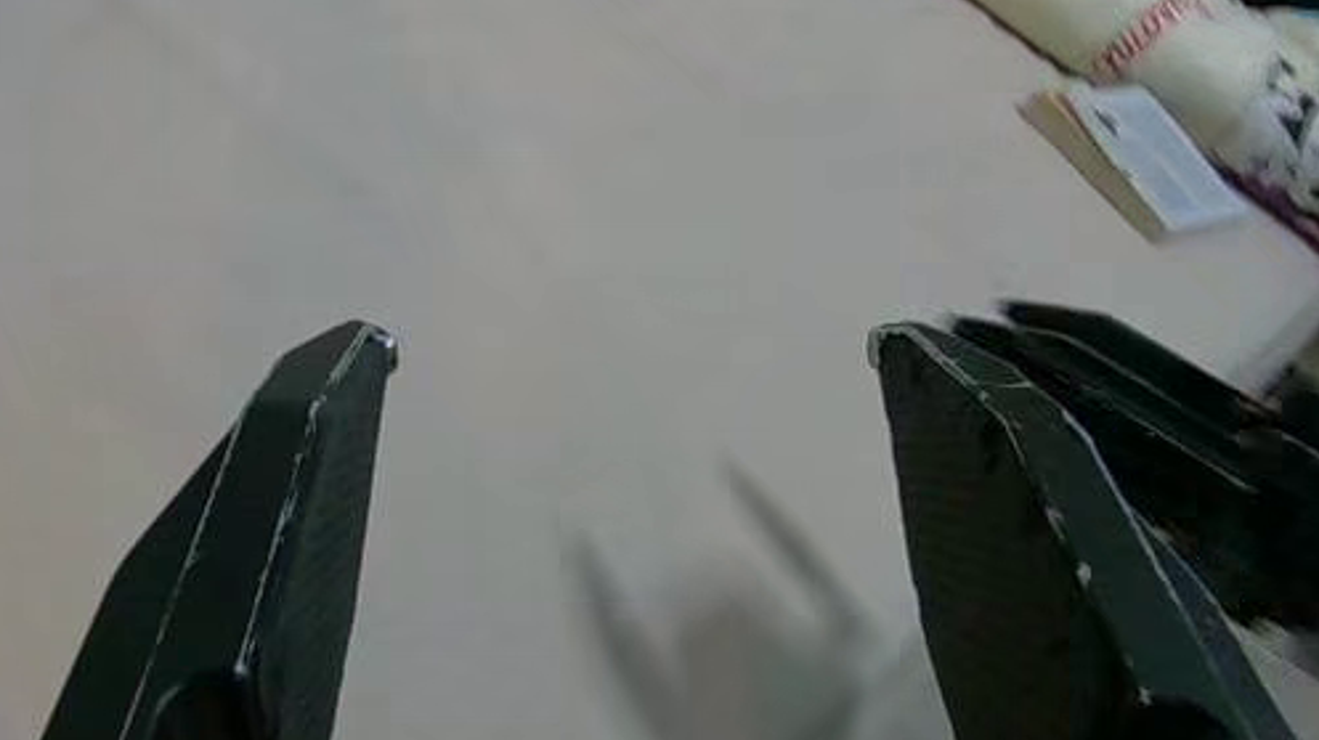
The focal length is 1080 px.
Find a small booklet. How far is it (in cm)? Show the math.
Pixel: (1145, 155)
Edges: (1067, 86), (1210, 229)
Size in pixels = √((1210 - 1067)² + (229 - 86)²) = 202 px
Real size ≈ 14.2 cm
Distance from the camera = focal length × real size / size in pixels = 1080 × 14.2 / 202 = 75.9 cm
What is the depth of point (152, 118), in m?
0.341
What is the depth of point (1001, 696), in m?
0.080
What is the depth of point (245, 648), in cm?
6.7
